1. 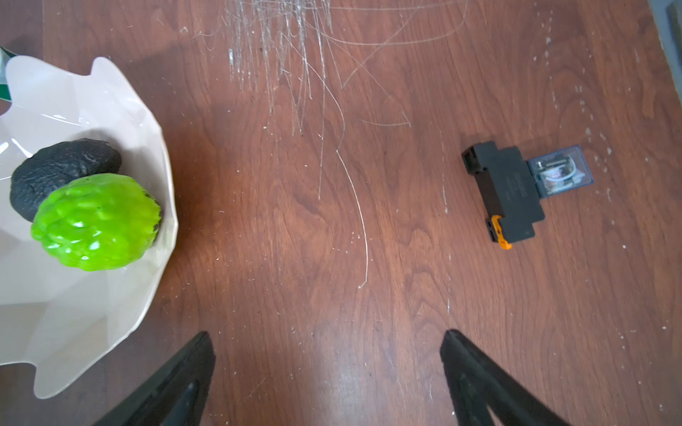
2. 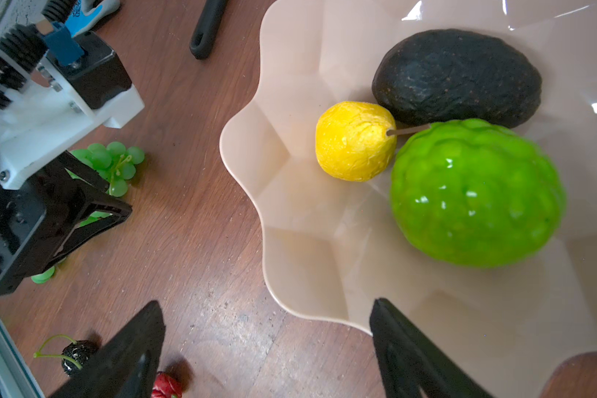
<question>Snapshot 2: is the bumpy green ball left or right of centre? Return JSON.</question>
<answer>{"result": "right"}</answer>
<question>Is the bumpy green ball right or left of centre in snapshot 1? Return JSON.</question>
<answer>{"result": "left"}</answer>
